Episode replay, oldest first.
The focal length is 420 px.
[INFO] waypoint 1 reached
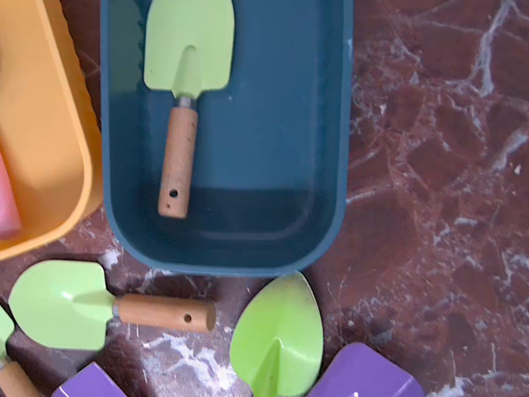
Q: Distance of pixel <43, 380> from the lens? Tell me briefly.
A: The distance between the lens and pixel <43, 380> is 36.4 centimeters.
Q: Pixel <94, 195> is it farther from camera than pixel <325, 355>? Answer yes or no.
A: No.
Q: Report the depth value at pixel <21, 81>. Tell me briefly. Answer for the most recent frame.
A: Pixel <21, 81> appears at a camera distance of 34.8 centimeters.
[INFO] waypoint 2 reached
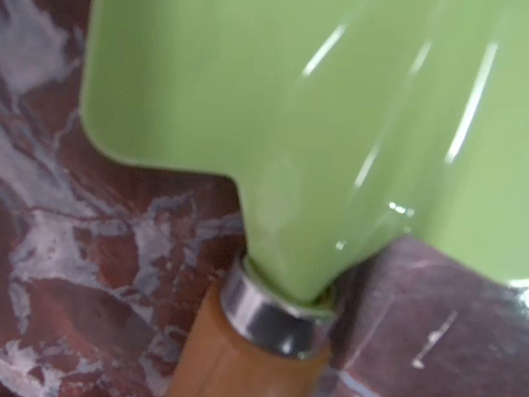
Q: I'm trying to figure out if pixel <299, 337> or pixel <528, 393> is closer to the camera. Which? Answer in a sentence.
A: Between pixel <299, 337> and pixel <528, 393>, the one closer to the camera is pixel <299, 337>.
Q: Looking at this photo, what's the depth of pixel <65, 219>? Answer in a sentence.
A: From the viewpoint of this photo, pixel <65, 219> is 7.4 centimeters away.
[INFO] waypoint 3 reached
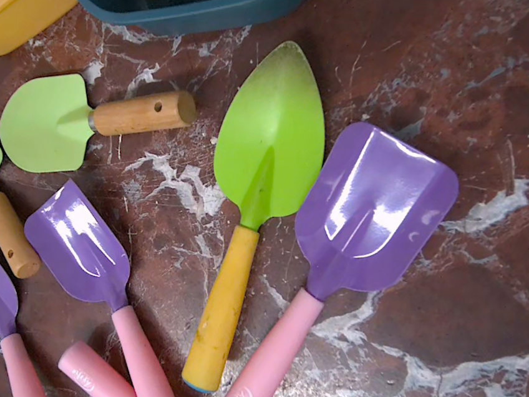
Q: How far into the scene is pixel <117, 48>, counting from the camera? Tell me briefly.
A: Measured from the camera, pixel <117, 48> is 31.6 centimeters away.
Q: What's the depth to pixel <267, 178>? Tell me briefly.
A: Measured from the camera, pixel <267, 178> is 28.5 centimeters away.
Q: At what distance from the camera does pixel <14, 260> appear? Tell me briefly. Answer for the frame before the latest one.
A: The z-distance from the camera to pixel <14, 260> is 8.0 centimeters.
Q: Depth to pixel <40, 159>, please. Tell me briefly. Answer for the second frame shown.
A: Pixel <40, 159> sits 6.6 centimeters from the camera.
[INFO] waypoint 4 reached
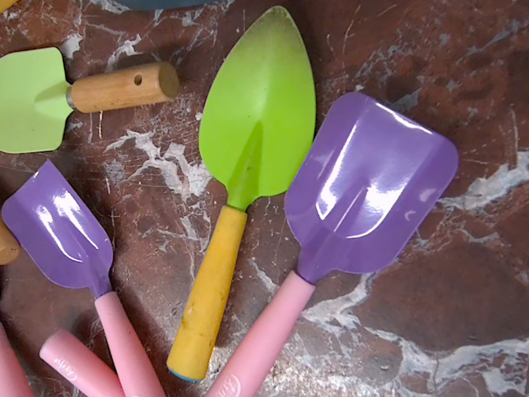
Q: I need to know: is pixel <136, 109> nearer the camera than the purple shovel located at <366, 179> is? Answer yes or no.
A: No.
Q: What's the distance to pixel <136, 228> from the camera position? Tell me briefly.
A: Pixel <136, 228> lies at roughly 29.6 centimeters from the camera.
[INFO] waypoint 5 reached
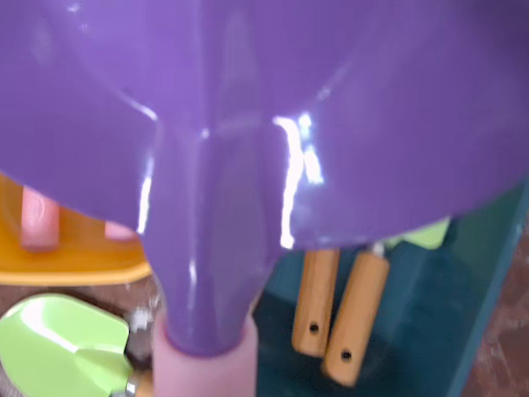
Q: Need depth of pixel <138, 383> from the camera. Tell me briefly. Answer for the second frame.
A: Measured from the camera, pixel <138, 383> is 10.6 centimeters away.
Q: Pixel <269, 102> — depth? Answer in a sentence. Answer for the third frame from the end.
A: Seen from the camera, pixel <269, 102> lies at a depth of 27.7 centimeters.
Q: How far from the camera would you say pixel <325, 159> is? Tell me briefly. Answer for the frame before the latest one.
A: The distance from the camera to pixel <325, 159> is 24.2 centimeters.
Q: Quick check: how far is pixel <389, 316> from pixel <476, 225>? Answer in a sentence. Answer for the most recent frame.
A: Measured in 3D, the distance from pixel <389, 316> to pixel <476, 225> is 8.1 centimeters.
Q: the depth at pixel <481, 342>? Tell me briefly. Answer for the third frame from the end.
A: Pixel <481, 342> appears at a camera distance of 26.0 centimeters.
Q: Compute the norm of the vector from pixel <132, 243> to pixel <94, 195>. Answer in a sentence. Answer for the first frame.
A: Pixel <94, 195> lies at a distance from pixel <132, 243> of about 4.8 centimeters.
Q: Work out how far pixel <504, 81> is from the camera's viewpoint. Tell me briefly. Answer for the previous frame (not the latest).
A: By my estimate, pixel <504, 81> is 23.9 centimeters from the camera.
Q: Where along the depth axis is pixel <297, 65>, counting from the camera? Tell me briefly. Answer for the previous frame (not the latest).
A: The range from the camera to pixel <297, 65> is 24.9 centimeters.
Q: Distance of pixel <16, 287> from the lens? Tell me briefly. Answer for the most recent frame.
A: By my estimate, pixel <16, 287> is 29.1 centimeters from the camera.
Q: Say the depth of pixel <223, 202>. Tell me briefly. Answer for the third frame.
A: Along the camera's viewing axis, pixel <223, 202> is 29.8 centimeters out.
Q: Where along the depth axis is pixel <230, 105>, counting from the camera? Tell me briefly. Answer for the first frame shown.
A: The distance from the camera to pixel <230, 105> is 34.4 centimeters.
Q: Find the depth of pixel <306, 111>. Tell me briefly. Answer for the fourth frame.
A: Pixel <306, 111> lies at roughly 25.2 centimeters from the camera.
